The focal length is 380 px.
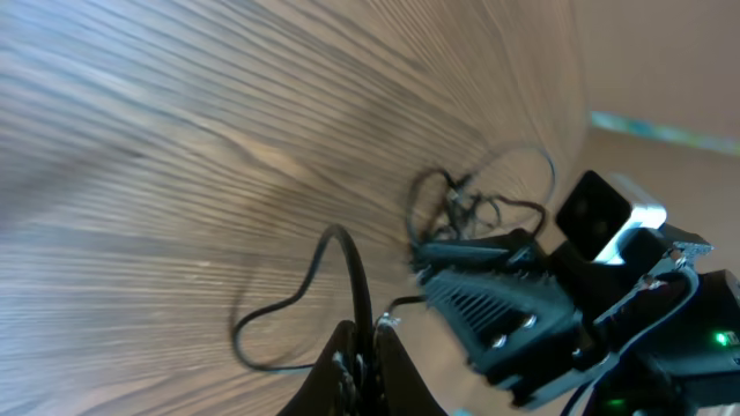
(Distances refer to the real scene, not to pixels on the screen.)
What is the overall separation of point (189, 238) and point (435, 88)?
25.8cm

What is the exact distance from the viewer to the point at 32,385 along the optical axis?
0.184 metres

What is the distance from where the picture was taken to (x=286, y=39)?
224 millimetres

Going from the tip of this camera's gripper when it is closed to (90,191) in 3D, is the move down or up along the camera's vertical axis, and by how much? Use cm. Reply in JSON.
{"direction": "up", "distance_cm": 4.2}

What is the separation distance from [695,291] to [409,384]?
0.245 m

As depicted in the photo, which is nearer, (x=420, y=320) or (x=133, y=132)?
(x=133, y=132)

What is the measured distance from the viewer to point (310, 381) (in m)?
0.064

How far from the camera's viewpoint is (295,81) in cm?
23.9

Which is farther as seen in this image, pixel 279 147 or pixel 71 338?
pixel 279 147

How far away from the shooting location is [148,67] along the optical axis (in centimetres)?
17.5

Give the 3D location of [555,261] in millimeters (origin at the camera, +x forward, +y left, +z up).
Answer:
(232, -114, -33)

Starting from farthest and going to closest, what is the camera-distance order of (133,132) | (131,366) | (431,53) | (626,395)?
1. (431,53)
2. (626,395)
3. (131,366)
4. (133,132)

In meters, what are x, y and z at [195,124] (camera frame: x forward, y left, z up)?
(0.201, 0.094, 0.045)

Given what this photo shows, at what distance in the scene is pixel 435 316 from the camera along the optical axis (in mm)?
575

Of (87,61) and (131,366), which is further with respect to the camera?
(131,366)

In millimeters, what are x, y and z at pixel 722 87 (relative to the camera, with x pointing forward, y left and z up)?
(620, -584, 202)

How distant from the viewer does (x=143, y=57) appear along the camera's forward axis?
0.172 metres

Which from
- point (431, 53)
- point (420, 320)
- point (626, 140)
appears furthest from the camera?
point (626, 140)

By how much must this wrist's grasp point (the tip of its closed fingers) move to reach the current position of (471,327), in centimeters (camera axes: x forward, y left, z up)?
(11.3, -5.6, -3.2)

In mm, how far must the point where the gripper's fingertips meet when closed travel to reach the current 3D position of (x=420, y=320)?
464

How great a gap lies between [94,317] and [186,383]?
90 mm

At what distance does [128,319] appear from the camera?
0.210 meters

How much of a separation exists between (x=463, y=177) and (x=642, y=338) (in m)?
0.278

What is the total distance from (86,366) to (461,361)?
28.28 inches

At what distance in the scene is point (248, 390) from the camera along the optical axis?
30.8 cm

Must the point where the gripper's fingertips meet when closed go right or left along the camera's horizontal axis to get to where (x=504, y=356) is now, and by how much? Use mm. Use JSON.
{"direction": "right", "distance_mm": 77}
